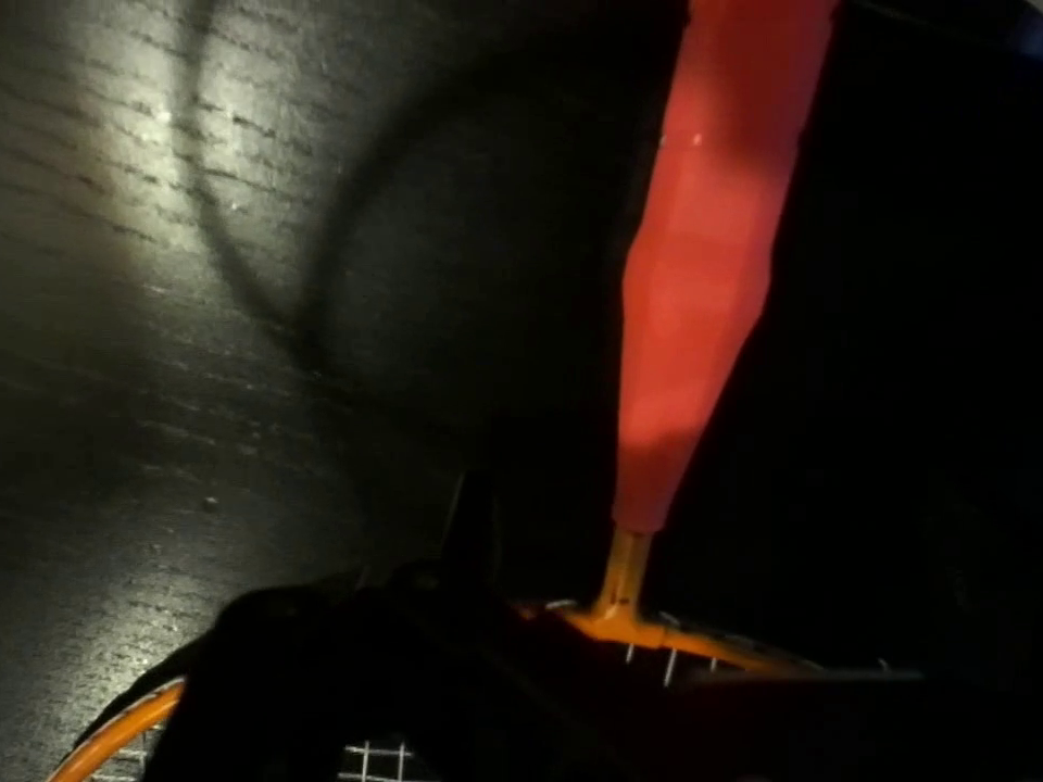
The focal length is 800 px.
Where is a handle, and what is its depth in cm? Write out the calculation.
Pixel: (694, 281)
Edge pixels: (632, 241), (770, 275)
Apparent size = √((770 - 632)² + (275 - 241)²) = 142 px
Actual size ≈ 2.7 cm
Distance = focal length × actual size / apparent size = 800 × 2.7 / 142 = 15.2 cm
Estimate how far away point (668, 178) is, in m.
0.143
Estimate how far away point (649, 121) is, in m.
0.156
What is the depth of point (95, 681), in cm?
19.9
